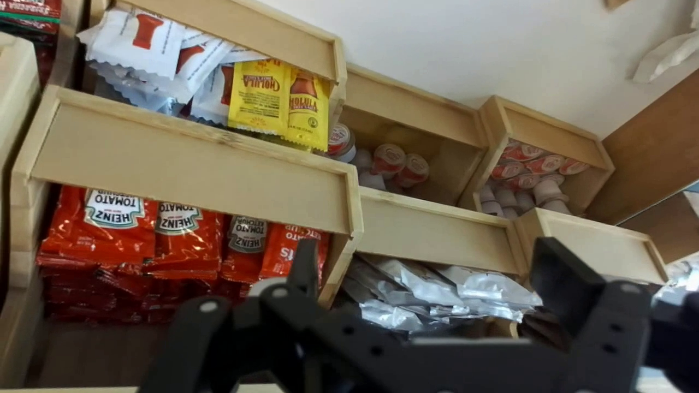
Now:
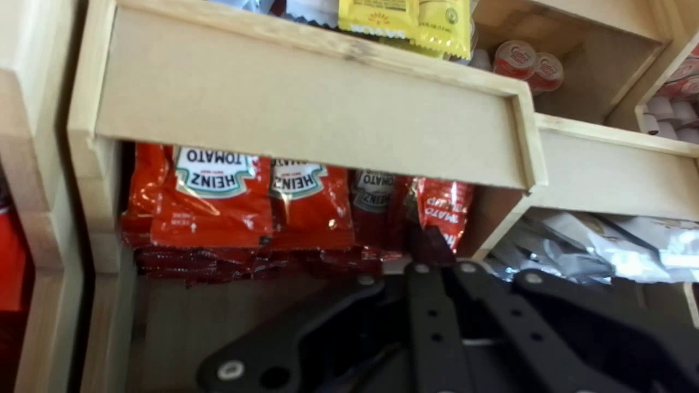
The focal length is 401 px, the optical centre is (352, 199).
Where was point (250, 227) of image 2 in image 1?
[137, 251]
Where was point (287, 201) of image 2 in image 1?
[170, 236]
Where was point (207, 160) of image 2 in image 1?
[110, 202]
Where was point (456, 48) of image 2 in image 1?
[316, 143]
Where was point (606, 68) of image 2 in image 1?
[454, 166]
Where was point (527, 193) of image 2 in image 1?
[350, 237]
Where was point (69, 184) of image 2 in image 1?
[4, 210]
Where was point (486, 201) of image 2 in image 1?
[334, 248]
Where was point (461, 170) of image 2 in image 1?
[298, 219]
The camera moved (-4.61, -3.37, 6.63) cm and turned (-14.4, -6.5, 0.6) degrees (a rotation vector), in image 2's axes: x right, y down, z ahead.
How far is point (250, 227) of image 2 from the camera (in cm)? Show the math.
Match in image 1: (137, 251)
Lens distortion: small
Corrected for the turn = (137, 251) rotated by (14.4, 6.5, -0.6) degrees = (193, 151)
Disparity in y = 151 - 227 = -76 px
Pixels from centre = 151 - 199 = -48 px
Depth = (focal length · move down - pixels from centre · move ahead) / disparity = (401 · (-3.37) - (-48) · 6.63) / (-76) = (-1351.37 - (-318.24)) / (-76) = -1033.13 / (-76) = 13.6 cm
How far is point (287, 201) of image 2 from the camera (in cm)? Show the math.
Match in image 1: (170, 236)
Lens distortion: small
Corrected for the turn = (170, 236) rotated by (14.4, 6.5, -0.6) degrees = (221, 137)
Disparity in x = 221 - 287 = -66 px
Pixels from centre = 221 - 352 = -131 px
Depth = (focal length · move right - pixels from centre · move ahead) / disparity = (401 · (-4.61) - (-131) · 6.63) / (-66) = (-1848.61 - (-868.53)) / (-66) = -980.08 / (-66) = 14.8 cm
